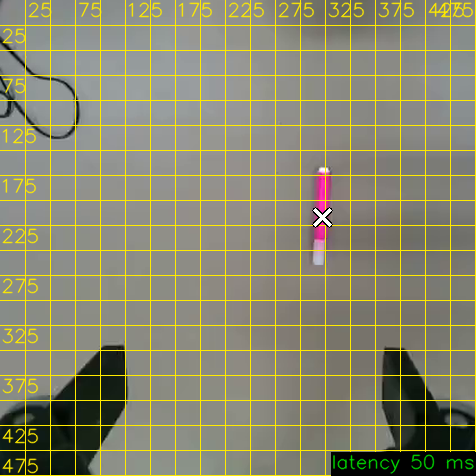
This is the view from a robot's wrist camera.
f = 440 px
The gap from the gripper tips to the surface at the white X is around 43.4 cm.
